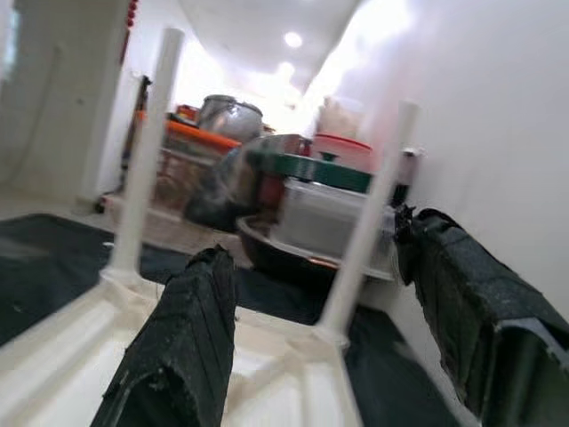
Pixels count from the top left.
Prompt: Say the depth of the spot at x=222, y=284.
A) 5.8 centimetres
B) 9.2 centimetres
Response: B

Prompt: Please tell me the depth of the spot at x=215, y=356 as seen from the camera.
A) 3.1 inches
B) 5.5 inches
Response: A

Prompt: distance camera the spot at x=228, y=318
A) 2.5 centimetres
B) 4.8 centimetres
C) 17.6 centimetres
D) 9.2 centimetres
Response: D

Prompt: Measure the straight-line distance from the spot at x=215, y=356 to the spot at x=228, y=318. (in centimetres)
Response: 1.3 centimetres

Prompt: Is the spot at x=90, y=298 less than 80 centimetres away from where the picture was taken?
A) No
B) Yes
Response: B

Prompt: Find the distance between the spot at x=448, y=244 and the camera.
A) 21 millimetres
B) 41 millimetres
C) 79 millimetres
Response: C

